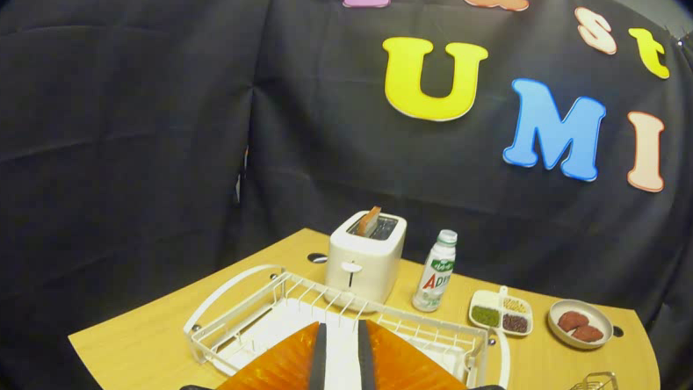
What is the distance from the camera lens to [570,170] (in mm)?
702

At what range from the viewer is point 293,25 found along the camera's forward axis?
0.926 metres

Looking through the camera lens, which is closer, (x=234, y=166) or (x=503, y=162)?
(x=503, y=162)

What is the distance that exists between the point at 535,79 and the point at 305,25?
84.1 cm

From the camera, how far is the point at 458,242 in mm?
857

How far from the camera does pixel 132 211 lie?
680mm

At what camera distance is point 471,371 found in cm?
35.2

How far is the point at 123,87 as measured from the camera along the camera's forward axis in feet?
1.835

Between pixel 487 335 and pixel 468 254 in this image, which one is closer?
pixel 487 335

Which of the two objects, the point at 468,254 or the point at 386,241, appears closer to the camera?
the point at 386,241

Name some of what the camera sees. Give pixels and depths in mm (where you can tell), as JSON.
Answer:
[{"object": "white wire dish rack", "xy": [268, 306]}, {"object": "wooden desk", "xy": [145, 355], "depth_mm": 318}]

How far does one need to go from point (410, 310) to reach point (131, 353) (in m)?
0.559

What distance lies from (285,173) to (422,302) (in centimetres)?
69.9

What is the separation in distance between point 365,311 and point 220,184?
2.443 ft

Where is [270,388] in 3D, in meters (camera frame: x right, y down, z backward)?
(-0.026, 0.076, -0.075)

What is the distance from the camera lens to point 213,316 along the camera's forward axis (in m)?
0.452

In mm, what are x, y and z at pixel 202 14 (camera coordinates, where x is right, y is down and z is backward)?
(-473, -703, -681)

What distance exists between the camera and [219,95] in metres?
0.875
